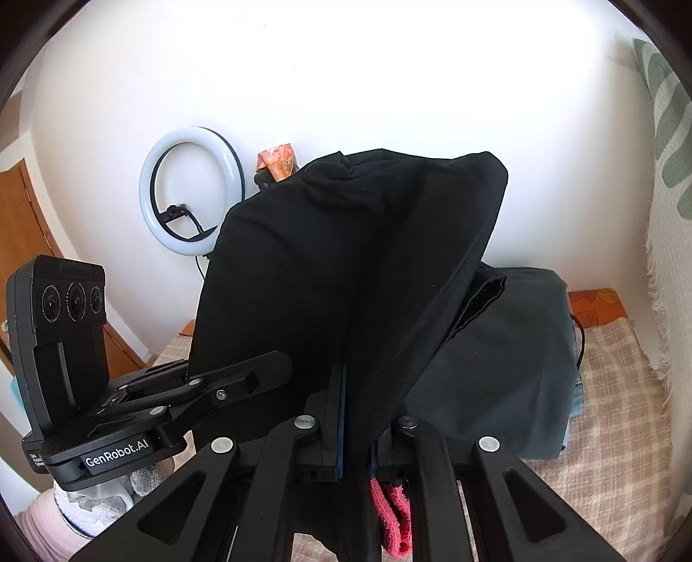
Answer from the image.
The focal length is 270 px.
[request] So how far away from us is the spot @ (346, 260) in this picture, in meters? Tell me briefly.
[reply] About 0.136 m.
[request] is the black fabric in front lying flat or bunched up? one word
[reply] bunched
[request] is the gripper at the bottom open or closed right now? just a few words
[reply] closed, pinching black fabric
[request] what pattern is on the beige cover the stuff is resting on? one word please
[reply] plaid
